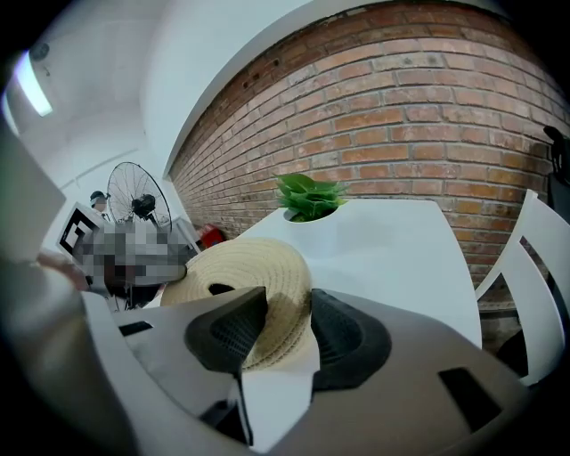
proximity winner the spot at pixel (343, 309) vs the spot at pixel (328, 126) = spot at pixel (343, 309)
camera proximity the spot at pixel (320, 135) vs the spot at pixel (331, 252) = spot at pixel (331, 252)
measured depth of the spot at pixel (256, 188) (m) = 0.787
